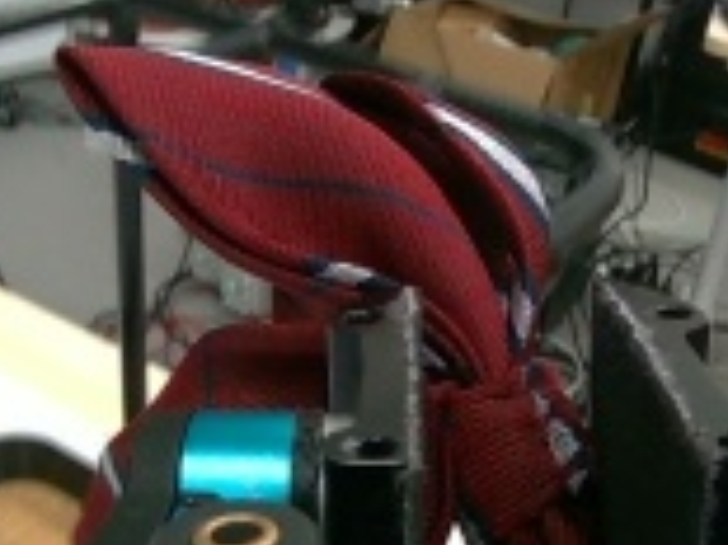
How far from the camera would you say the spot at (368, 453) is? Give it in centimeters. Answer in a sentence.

The distance from the camera to the spot at (368, 453) is 8 cm.

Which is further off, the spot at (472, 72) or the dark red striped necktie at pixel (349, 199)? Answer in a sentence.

Between the spot at (472, 72) and the dark red striped necktie at pixel (349, 199), the one lying at greater depth is the spot at (472, 72).

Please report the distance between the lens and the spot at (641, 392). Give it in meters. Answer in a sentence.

From the viewpoint of this photo, the spot at (641, 392) is 0.09 m away.

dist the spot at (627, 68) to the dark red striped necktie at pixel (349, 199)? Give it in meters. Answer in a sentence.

Between the spot at (627, 68) and the dark red striped necktie at pixel (349, 199), the distance is 2.67 m.

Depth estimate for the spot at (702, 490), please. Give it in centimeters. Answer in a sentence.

Looking through the camera, the spot at (702, 490) is about 7 cm away.

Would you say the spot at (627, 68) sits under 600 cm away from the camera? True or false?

true

